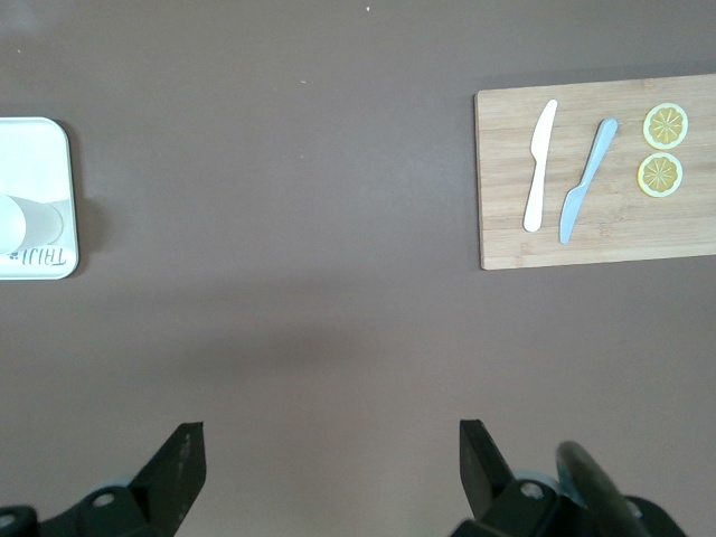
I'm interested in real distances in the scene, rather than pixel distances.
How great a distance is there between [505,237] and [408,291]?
150 mm

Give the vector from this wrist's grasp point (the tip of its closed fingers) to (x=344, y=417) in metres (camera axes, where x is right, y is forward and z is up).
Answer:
(-0.013, 0.467, -0.156)

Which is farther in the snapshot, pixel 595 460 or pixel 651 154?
pixel 595 460

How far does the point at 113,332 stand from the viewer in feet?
2.031

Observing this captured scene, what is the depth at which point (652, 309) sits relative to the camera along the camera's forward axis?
60.9 cm

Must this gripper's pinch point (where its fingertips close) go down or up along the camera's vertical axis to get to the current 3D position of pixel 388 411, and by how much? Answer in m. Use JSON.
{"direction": "down", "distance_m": 0.145}

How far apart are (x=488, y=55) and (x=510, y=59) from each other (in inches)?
1.20

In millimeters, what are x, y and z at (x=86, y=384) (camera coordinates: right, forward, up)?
(-401, 628, -167)

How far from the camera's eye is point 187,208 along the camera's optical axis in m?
0.598

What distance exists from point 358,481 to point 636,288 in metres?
0.488

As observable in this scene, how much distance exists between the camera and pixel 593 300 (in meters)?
0.608

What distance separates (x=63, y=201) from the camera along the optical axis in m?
0.594

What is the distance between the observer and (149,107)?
0.582 meters

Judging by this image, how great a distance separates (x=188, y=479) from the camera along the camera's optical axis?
0.135 m

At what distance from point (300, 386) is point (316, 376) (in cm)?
2.8

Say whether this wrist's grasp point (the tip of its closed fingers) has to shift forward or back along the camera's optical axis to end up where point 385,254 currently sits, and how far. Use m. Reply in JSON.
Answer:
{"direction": "forward", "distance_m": 0.439}

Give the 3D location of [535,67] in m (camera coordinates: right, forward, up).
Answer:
(0.233, 0.572, 0.270)

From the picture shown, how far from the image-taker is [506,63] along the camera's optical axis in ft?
1.877

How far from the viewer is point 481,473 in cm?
11.9

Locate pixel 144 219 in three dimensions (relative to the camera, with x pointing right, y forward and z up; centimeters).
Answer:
(-30.0, 60.0, 7.0)

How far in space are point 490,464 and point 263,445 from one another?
587 millimetres

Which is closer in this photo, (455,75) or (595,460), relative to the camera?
(455,75)

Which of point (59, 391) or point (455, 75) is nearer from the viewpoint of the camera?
point (455, 75)

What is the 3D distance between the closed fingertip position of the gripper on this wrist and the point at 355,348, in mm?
458

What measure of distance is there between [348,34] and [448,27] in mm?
132
